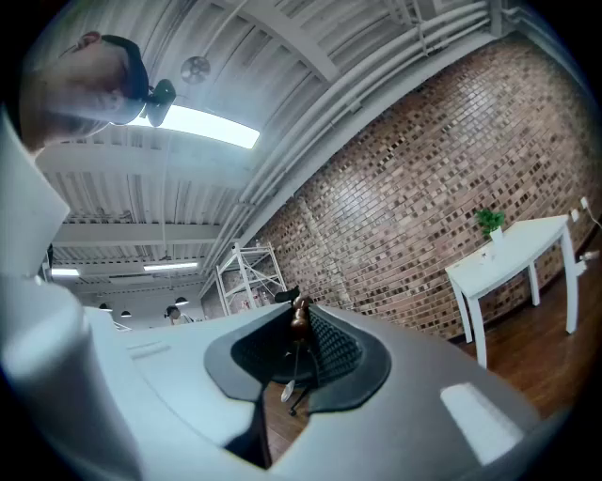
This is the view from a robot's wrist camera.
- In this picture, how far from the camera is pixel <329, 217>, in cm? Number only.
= 162.2
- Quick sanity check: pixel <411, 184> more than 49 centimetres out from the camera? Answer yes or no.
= Yes
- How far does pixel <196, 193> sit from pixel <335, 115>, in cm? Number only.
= 224.8
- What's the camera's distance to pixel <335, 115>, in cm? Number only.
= 124.0
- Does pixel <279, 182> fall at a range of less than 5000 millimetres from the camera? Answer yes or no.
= Yes
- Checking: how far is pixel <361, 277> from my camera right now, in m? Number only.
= 1.375
